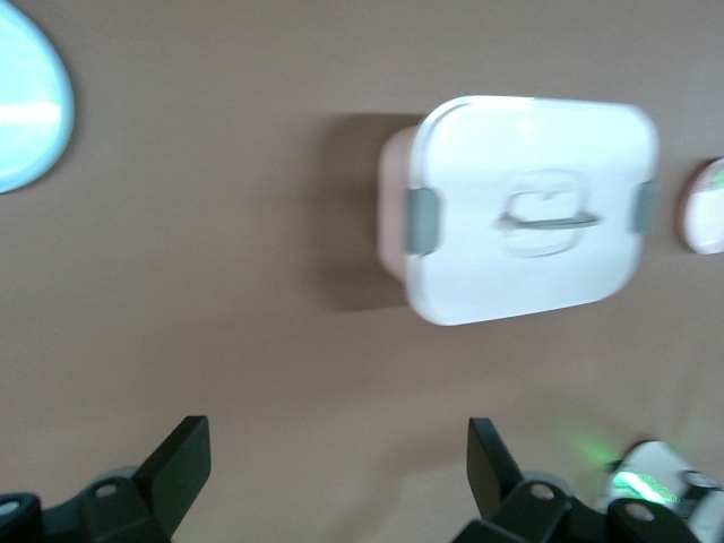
- Is the pixel column number of the box at x=531, y=208 higher than that of the image's centre column?
- Yes.
- Which side of the image has the light blue plate at x=25, y=104 in it, right or left?
- Left.
- To centre the box at x=531, y=208 by trimming the frame, which side should I trim, right or left?
- Left.
